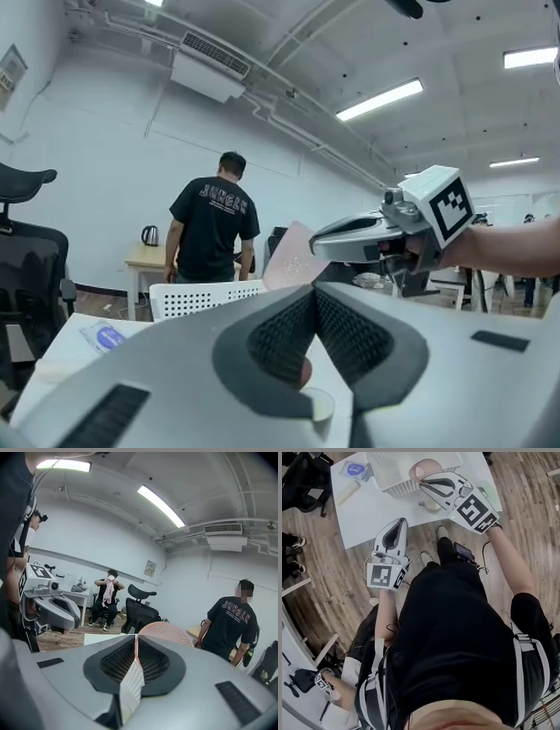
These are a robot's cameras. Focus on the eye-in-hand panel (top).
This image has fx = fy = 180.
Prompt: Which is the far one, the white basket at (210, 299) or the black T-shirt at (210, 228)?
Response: The black T-shirt.

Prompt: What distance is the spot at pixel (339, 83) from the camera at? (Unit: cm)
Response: 236.6 centimeters.

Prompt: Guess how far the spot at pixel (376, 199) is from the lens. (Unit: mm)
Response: 5435 millimeters.

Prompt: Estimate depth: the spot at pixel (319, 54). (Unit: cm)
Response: 186.1 centimeters.

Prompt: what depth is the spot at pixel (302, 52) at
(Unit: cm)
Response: 188.1 centimeters.

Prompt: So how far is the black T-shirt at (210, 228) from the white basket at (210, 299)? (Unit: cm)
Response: 59.1 centimeters.

